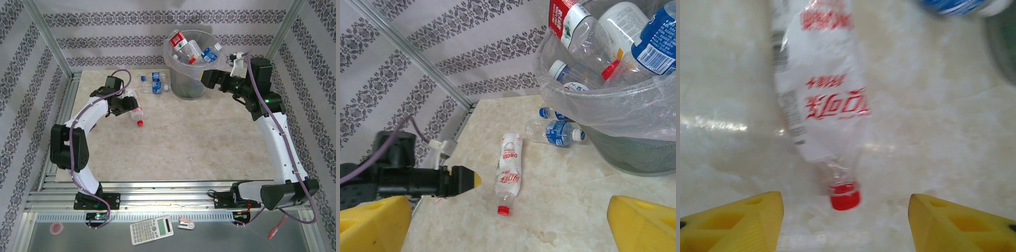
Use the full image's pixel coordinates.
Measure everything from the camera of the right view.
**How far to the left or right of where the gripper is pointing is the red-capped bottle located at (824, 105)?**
Left 1.8 centimetres.

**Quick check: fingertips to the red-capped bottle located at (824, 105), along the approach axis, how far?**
9.2 centimetres.

